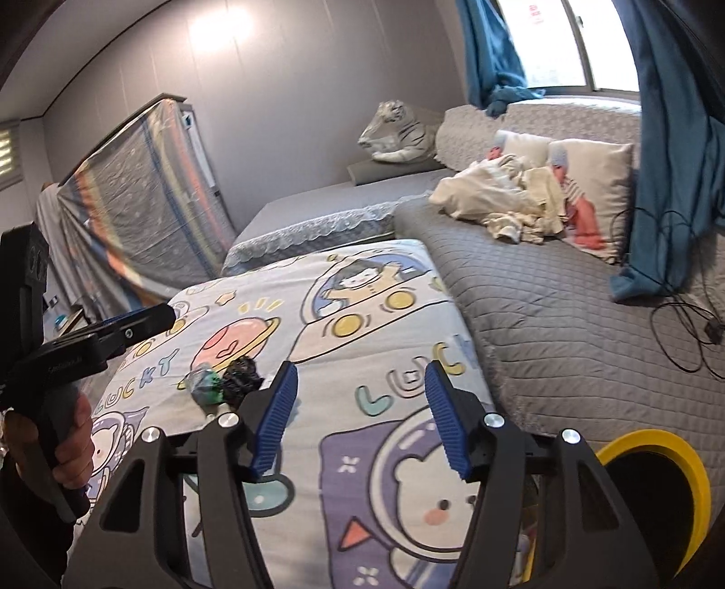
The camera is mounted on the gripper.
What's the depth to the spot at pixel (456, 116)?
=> 5.4 feet.
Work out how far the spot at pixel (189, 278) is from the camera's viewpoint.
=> 6.1 feet.
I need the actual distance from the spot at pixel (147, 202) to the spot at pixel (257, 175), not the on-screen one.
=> 3.1 feet.
